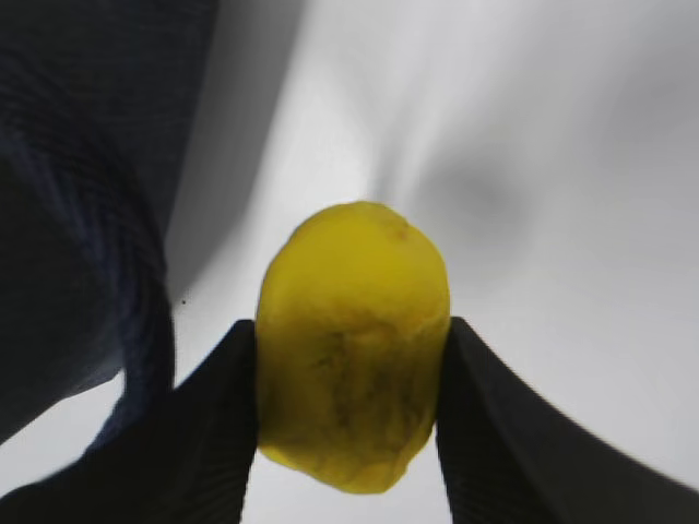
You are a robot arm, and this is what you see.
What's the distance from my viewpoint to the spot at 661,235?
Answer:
About 0.181 meters.
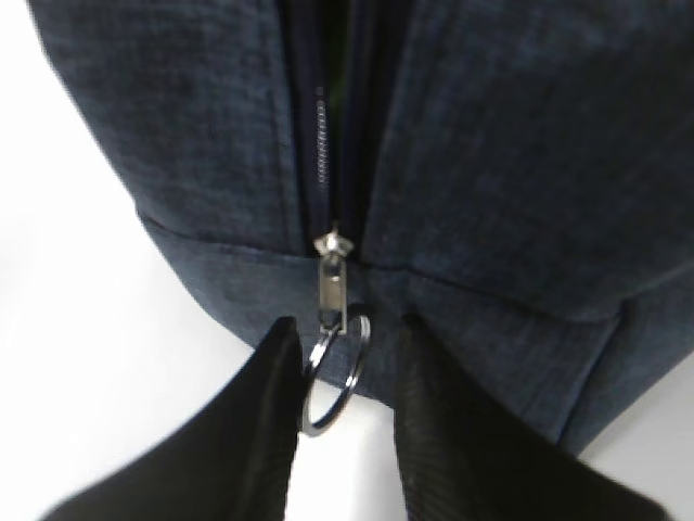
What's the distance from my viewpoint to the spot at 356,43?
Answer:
About 0.061 meters.
